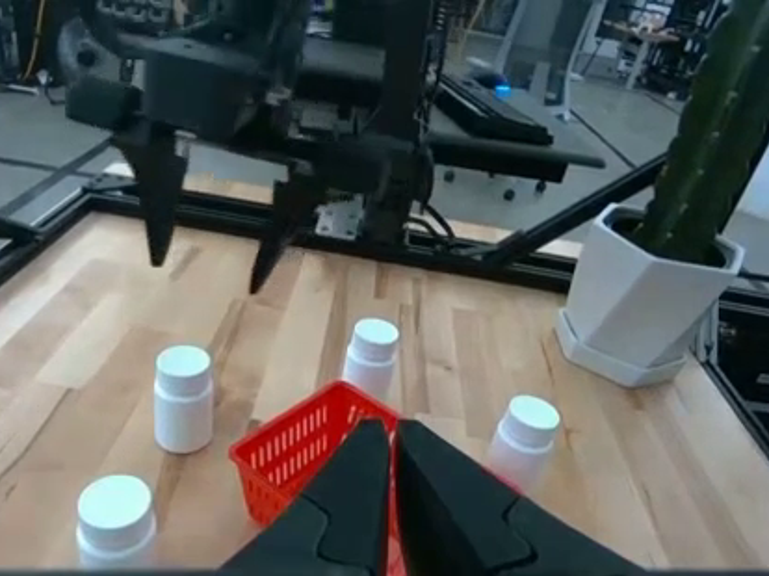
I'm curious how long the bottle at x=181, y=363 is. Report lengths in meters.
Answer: Approximately 0.077 meters.
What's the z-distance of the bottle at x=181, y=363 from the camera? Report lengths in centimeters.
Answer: Approximately 40.6 centimeters.
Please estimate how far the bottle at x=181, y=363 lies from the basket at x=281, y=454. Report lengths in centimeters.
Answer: Approximately 9.1 centimeters.
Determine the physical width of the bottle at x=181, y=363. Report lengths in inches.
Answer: Approximately 1.5 inches.
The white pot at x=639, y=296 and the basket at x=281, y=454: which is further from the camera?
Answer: The white pot.
